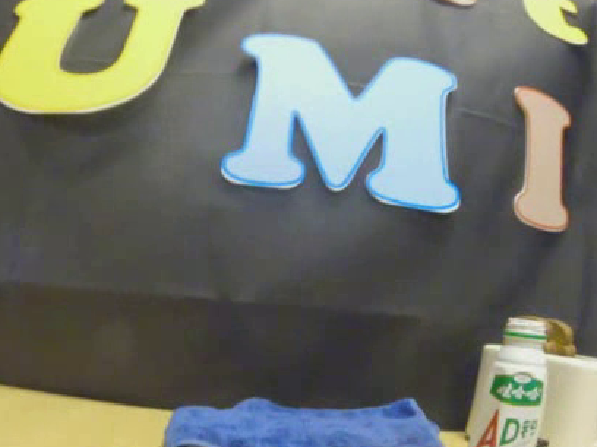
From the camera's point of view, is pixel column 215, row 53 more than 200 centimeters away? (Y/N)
N
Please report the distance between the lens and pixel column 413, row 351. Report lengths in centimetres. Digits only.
68.1
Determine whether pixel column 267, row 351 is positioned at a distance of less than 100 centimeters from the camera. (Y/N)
Y
